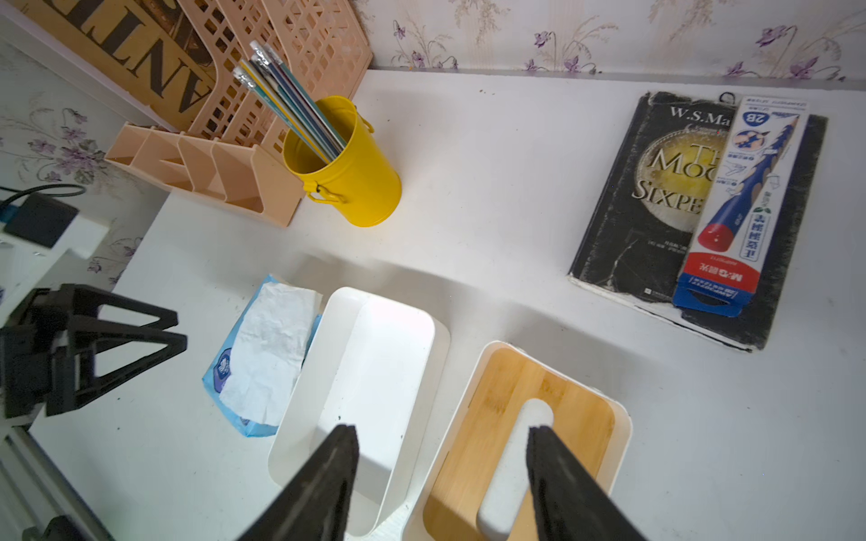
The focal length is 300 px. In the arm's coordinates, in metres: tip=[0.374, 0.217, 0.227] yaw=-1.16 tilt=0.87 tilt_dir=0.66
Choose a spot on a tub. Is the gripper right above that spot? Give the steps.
Tub: at (370, 375)
Spot straight below the gripper: (502, 410)
Offset right in the picture ≈ -0.145 m
Offset up in the picture ≈ 0.031 m
Picture right, in the arm's axes = (cos(yaw), sin(yaw)) = (cos(-1.16), sin(-1.16)) = (0.399, -0.917)
Picture up, in the arm's axes = (-sin(yaw), cos(yaw)) = (0.917, 0.399)
Move = offset right × picture right + offset up × picture up = -0.145 × (0.399, -0.917) + 0.031 × (0.917, 0.399) = (-0.029, 0.145) m
New position = tip + move = (0.374, 0.217) + (-0.029, 0.145) = (0.345, 0.362) m
Length of the move = √((-0.029)² + 0.145²) = 0.148 m
Lined up (within 0.02 m)? 0.148 ≥ 0.02, so no
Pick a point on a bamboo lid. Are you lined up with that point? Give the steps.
Bamboo lid: at (515, 422)
Spot straight below the gripper: (502, 410)
Offset right in the picture ≈ 0.012 m
Offset up in the picture ≈ -0.010 m
Picture right, in the arm's axes = (cos(yaw), sin(yaw)) = (cos(-1.16), sin(-1.16)) = (0.399, -0.917)
Picture up, in the arm's axes = (-sin(yaw), cos(yaw)) = (0.917, 0.399)
Move = offset right × picture right + offset up × picture up = 0.012 × (0.399, -0.917) + (-0.010) × (0.917, 0.399) = (-0.004, -0.015) m
New position = tip + move = (0.374, 0.217) + (-0.004, -0.015) = (0.370, 0.202) m
Length of the move = √((-0.004)² + (-0.015)²) = 0.016 m
Lined up (within 0.02 m)? 0.016 < 0.02, so yes
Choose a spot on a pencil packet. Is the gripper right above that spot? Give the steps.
Pencil packet: at (736, 206)
Spot straight below the gripper: (502, 410)
Offset right in the picture ≈ 0.213 m
Offset up in the picture ≈ 0.155 m
Picture right, in the arm's axes = (cos(yaw), sin(yaw)) = (cos(-1.16), sin(-1.16)) = (0.399, -0.917)
Picture up, in the arm's axes = (-sin(yaw), cos(yaw)) = (0.917, 0.399)
Move = offset right × picture right + offset up × picture up = 0.213 × (0.399, -0.917) + 0.155 × (0.917, 0.399) = (0.227, -0.133) m
New position = tip + move = (0.374, 0.217) + (0.227, -0.133) = (0.601, 0.084) m
Length of the move = √(0.227² + (-0.133)²) = 0.263 m
Lined up (within 0.02 m)? 0.263 ≥ 0.02, so no
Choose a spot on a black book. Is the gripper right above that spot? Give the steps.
Black book: at (693, 210)
Spot straight below the gripper: (502, 410)
Offset right in the picture ≈ 0.191 m
Offset up in the picture ≈ 0.165 m
Picture right, in the arm's axes = (cos(yaw), sin(yaw)) = (cos(-1.16), sin(-1.16)) = (0.399, -0.917)
Picture up, in the arm's axes = (-sin(yaw), cos(yaw)) = (0.917, 0.399)
Move = offset right × picture right + offset up × picture up = 0.191 × (0.399, -0.917) + 0.165 × (0.917, 0.399) = (0.228, -0.109) m
New position = tip + move = (0.374, 0.217) + (0.228, -0.109) = (0.602, 0.108) m
Length of the move = √(0.228² + (-0.109)²) = 0.253 m
Lined up (within 0.02 m)? 0.253 ≥ 0.02, so no
